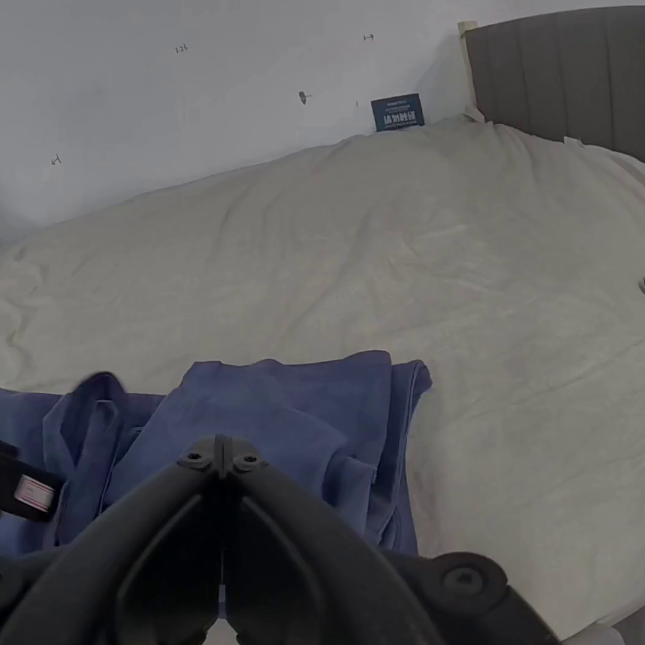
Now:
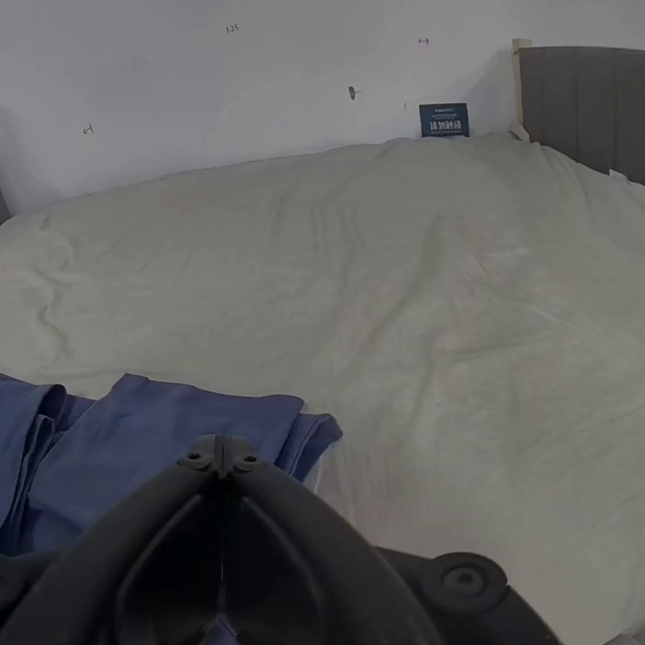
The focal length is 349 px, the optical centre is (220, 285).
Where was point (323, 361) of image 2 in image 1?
[243, 355]
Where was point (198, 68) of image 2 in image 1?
[153, 91]
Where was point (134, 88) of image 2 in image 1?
[95, 117]
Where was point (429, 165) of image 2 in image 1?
[377, 158]
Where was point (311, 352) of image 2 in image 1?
[233, 347]
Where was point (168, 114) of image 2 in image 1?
[129, 138]
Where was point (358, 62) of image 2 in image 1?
[306, 67]
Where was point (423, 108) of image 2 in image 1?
[376, 104]
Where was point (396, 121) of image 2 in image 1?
[349, 120]
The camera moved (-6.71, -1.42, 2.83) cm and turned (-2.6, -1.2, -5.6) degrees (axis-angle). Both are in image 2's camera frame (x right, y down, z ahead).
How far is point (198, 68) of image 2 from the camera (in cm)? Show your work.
Match in image 1: (153, 91)
Lens distortion: too large to triangulate
Estimated depth ≈ 102.8 cm
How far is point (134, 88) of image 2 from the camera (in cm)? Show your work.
Match in image 1: (95, 117)
Lens distortion: too large to triangulate
Estimated depth ≈ 110.9 cm
